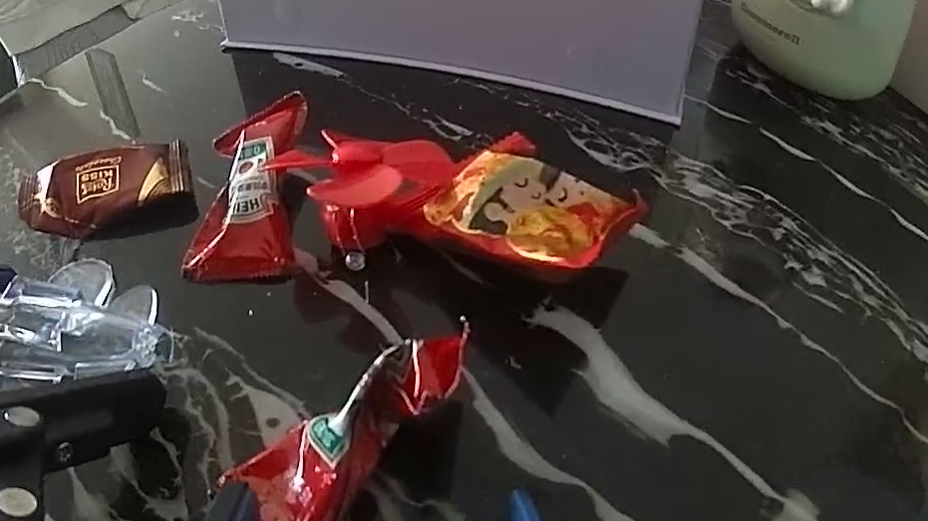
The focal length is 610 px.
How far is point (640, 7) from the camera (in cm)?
18.9
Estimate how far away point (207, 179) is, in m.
0.217
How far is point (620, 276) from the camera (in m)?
0.171
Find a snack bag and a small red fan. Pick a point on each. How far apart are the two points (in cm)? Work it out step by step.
Snack bag: pixel (243, 236), depth ≈ 18.1 cm
Small red fan: pixel (371, 168), depth ≈ 16.5 cm
Gap in the image plane ≈ 4.2 cm
Depth gap = 18.1 - 16.5 = 1.6 cm
Distance = sqrt(gap in the image plane^2 + depth gap^2) = sqrt(4.2^2 + 1.6^2) = 4.5 cm
